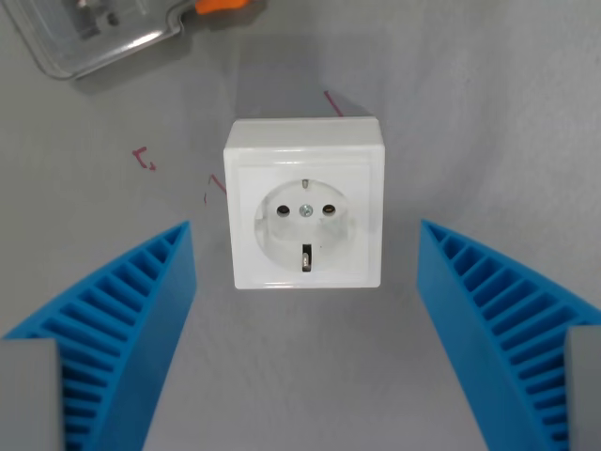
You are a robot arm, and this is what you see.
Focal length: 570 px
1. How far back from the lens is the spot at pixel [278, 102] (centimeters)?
25 cm
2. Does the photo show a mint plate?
no
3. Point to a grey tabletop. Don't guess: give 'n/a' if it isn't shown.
[488, 122]
